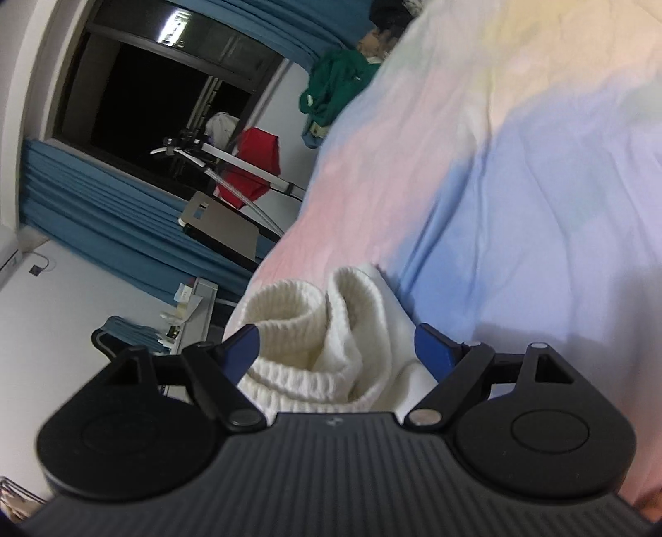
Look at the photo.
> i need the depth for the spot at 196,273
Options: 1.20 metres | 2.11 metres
2.11 metres
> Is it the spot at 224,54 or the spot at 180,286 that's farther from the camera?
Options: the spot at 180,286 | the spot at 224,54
the spot at 180,286
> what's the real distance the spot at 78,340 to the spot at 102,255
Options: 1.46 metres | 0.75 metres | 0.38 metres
0.75 metres
